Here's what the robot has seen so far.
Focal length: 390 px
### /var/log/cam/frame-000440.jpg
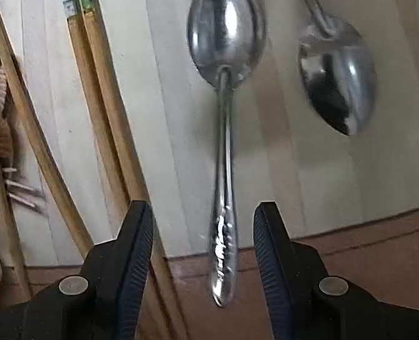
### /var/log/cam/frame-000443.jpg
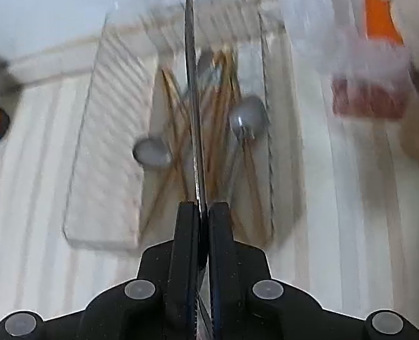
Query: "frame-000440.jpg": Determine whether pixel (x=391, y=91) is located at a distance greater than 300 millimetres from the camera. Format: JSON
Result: {"result": false}
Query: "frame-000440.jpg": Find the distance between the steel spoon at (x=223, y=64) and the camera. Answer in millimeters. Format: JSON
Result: {"result_mm": 175}
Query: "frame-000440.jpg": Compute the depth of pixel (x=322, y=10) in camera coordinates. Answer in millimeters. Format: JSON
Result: {"result_mm": 165}
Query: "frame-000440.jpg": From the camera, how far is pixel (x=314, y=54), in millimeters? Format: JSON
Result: {"result_mm": 167}
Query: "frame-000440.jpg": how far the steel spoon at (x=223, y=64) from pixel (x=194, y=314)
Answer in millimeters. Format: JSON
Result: {"result_mm": 127}
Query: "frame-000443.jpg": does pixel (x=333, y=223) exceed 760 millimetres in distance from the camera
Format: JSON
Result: {"result": false}
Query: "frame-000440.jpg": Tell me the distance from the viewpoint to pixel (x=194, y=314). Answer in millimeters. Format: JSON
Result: {"result_mm": 194}
